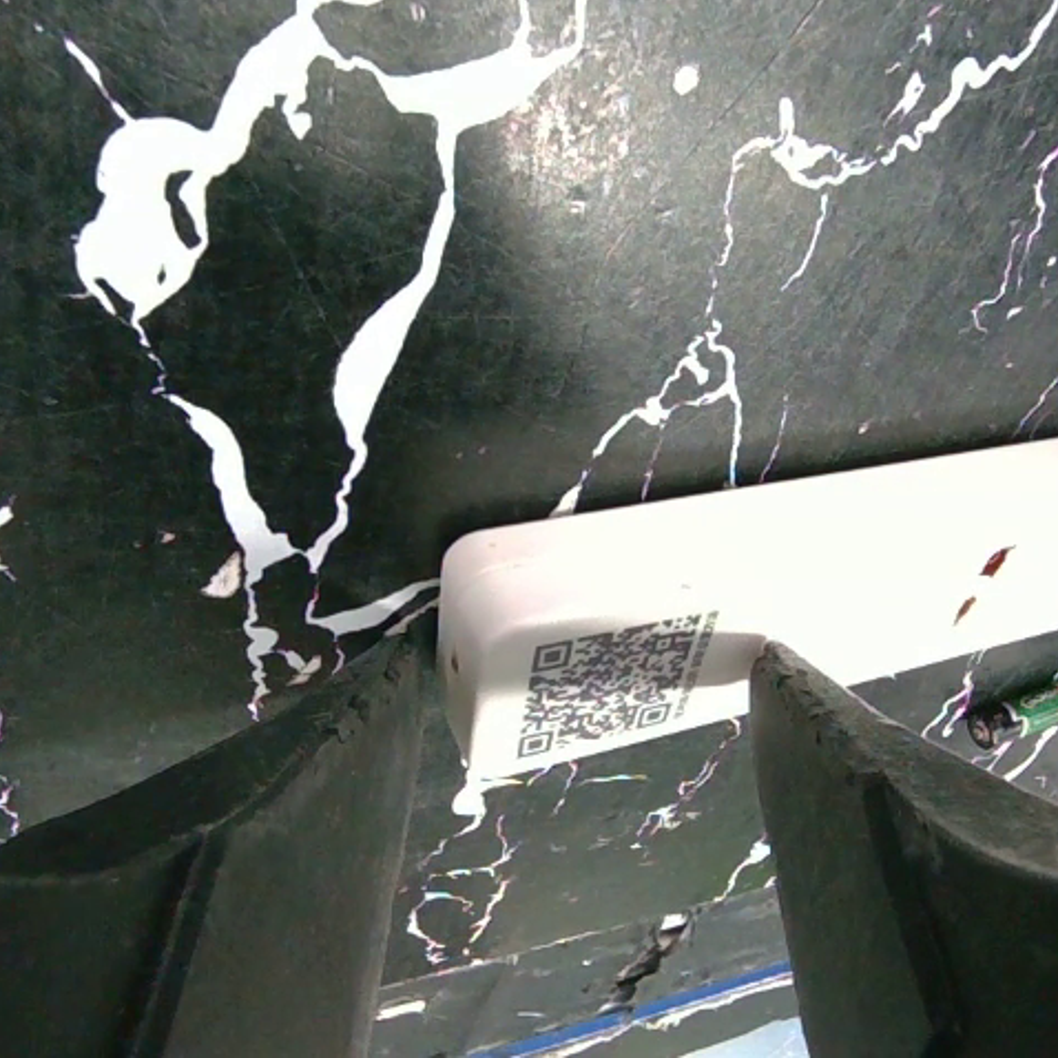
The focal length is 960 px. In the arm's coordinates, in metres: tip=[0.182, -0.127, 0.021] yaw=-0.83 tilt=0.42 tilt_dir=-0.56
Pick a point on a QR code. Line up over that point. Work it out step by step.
QR code: pixel (609, 680)
Going straight down, the gripper lands at: (581, 649)
Offset right in the picture ≈ 0.000 m
Offset up in the picture ≈ 0.007 m (as if seen from straight overhead; perspective puts the point's pixel below the landing spot)
Picture right, in the arm's axes = (cos(yaw), sin(yaw)) = (cos(-0.83), sin(-0.83)) = (0.675, -0.738)
Picture up, in the arm's axes = (-sin(yaw), cos(yaw)) = (0.738, 0.675)
Move = offset right × picture right + offset up × picture up = 0.000 × (0.675, -0.738) + 0.007 × (0.738, 0.675) = (0.005, 0.005) m
Target = tip + move = (0.182, -0.127) + (0.005, 0.005) = (0.187, -0.122) m
Distance to move = √(0.005² + 0.005²) = 0.007 m
Lined up before moving (within 0.02 m)? 0.007 < 0.02, so yes
